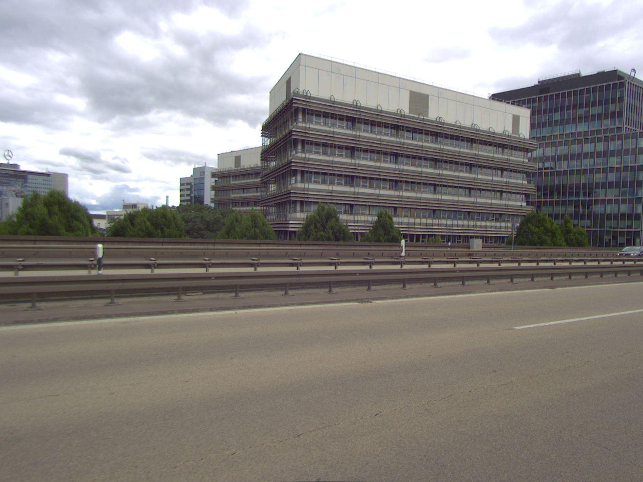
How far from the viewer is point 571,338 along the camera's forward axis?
6.19m

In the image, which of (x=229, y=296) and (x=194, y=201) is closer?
(x=229, y=296)

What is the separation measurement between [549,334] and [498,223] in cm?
7546

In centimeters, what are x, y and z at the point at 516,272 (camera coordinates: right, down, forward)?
(802, 125, 1618)

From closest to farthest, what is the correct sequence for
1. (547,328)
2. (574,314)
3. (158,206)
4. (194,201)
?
(547,328) → (574,314) → (158,206) → (194,201)

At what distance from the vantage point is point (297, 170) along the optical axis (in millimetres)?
58297

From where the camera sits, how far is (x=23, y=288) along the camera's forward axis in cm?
726

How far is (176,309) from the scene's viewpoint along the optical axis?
807cm

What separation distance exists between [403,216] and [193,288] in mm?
60081

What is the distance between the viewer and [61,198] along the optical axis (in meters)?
28.4

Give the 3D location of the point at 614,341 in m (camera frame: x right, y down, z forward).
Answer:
(4.58, 1.51, 6.11)

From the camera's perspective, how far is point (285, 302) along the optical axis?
9175mm

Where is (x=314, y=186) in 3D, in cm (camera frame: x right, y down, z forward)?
(-105, -769, 5816)

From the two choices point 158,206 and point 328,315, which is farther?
point 158,206

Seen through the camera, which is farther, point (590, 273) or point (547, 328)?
point (590, 273)

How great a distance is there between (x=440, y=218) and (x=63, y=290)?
223 feet

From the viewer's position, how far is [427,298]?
1023cm

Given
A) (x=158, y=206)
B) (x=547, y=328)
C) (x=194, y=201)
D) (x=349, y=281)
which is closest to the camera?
(x=547, y=328)

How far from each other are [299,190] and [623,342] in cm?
5382

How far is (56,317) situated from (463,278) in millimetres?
12208

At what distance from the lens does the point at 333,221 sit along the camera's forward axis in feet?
126

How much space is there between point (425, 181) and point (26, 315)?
67343 mm

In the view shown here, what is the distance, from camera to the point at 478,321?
7.52 m
